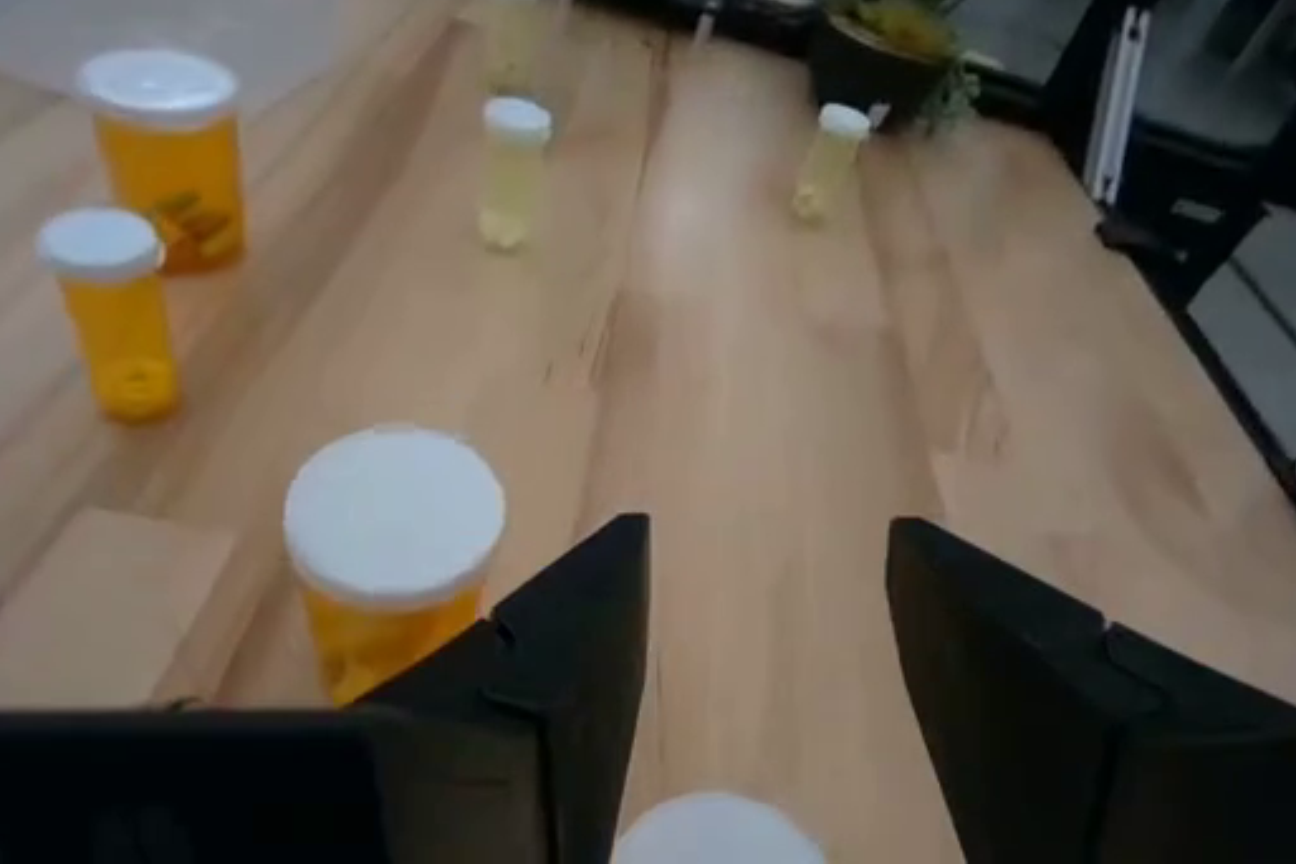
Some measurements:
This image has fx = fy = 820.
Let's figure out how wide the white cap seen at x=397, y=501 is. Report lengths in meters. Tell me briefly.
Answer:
Looks like 0.043 m.
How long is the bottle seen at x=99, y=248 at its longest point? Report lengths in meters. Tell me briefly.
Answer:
That's around 0.059 m.
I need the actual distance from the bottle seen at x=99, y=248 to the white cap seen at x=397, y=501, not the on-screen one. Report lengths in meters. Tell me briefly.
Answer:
Approximately 0.115 m.
